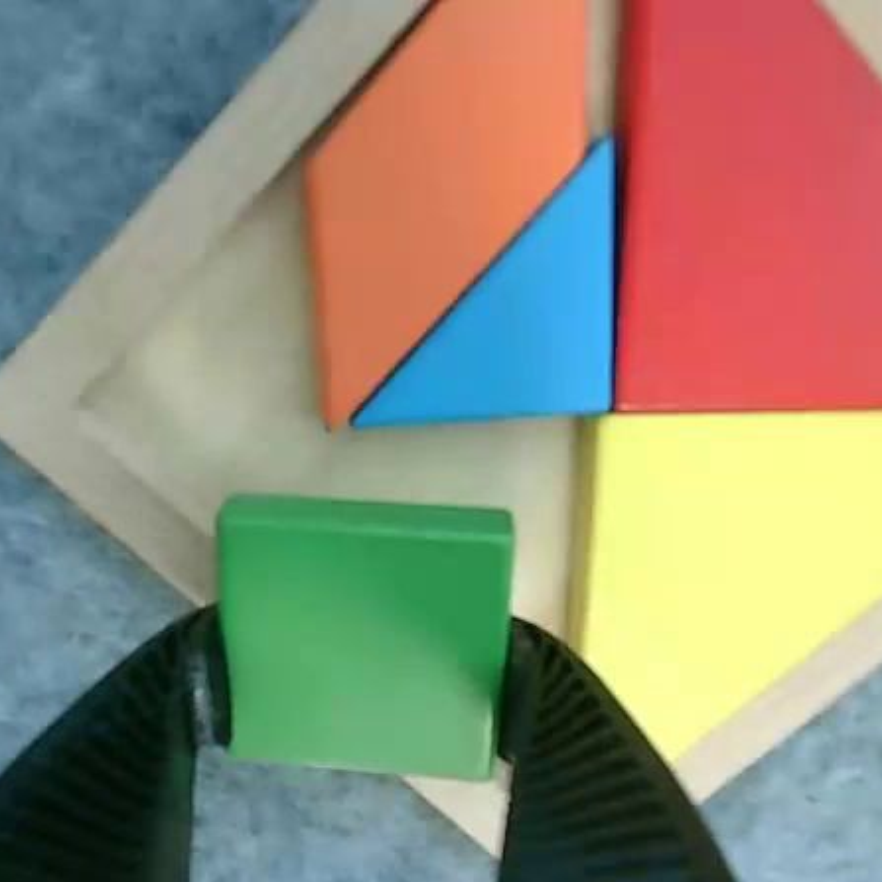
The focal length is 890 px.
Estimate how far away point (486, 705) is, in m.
0.11
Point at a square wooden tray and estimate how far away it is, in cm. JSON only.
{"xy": [95, 425], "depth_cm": 12.5}
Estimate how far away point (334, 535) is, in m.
0.10
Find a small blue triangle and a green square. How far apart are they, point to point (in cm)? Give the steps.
Small blue triangle: pixel (529, 326), depth ~ 11.6 cm
Green square: pixel (364, 632), depth ~ 10.9 cm
Gap across the image ~ 4.4 cm
Depth gap = 11.6 - 10.9 = 0.7 cm
Total distance = sqrt(gap across the image**2 + depth gap**2) = sqrt(4.4**2 + 0.7**2) = 4.5 cm
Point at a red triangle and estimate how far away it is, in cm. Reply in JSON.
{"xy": [786, 196], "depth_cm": 11.1}
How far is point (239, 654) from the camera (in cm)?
11.3
